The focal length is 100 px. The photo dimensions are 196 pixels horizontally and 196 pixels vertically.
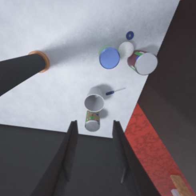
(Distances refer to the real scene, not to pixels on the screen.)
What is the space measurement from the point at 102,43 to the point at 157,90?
687mm

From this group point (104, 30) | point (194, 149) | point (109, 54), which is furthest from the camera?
point (194, 149)

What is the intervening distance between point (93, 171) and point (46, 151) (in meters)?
0.27

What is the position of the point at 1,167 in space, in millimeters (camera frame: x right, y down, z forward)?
(-439, 315, 442)

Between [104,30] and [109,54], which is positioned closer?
[109,54]

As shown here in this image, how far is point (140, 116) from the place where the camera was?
1384mm

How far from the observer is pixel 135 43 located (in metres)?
0.42

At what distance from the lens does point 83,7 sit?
36.1cm

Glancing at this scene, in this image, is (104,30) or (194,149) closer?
(104,30)

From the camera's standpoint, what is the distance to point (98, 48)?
0.42 m

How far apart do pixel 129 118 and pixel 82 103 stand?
28.1 centimetres

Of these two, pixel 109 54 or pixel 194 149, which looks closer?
pixel 109 54

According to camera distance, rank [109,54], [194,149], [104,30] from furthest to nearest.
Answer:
1. [194,149]
2. [104,30]
3. [109,54]

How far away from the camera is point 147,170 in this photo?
2.04m

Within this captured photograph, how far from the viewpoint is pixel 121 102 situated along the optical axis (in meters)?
0.55

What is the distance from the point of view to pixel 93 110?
458 mm

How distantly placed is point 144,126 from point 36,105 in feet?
4.56

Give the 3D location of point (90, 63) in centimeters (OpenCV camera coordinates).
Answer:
(-3.2, -15.1, 45.2)

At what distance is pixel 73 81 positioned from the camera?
1.611 feet

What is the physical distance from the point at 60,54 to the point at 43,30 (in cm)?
10.0

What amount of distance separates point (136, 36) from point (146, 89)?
750 mm

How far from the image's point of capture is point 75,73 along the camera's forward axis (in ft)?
1.55

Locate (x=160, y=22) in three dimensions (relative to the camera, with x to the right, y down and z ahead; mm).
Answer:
(224, -271, 388)
